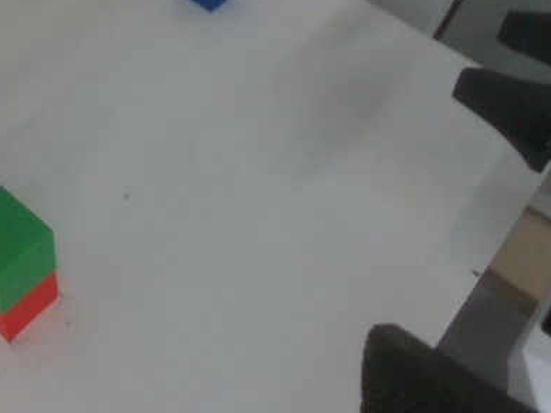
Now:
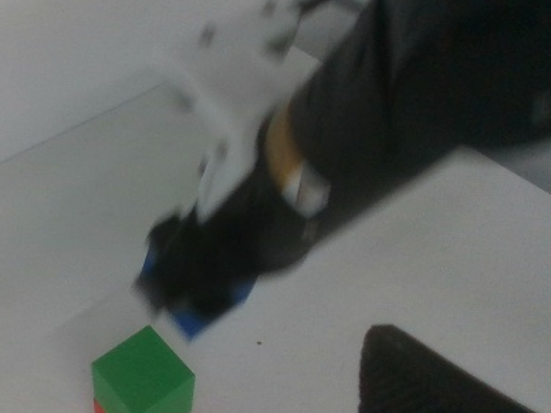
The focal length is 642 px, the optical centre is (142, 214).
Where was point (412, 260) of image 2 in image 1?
[273, 100]
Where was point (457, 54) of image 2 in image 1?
moved
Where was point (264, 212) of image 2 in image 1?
moved
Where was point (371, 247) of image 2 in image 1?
[233, 90]
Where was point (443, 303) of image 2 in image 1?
[302, 139]
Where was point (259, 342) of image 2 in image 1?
[125, 195]
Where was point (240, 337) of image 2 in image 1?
[106, 191]
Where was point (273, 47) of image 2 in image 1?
moved
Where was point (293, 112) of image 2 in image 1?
moved
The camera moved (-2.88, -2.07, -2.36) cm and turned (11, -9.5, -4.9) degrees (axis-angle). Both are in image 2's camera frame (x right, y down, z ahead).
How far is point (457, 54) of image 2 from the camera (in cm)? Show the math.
Match in image 1: it moved, so can't triangulate
Estimated depth ≈ 17.9 cm
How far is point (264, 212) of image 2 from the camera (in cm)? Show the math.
Match in image 1: it moved, so can't triangulate
Estimated depth ≈ 26.9 cm
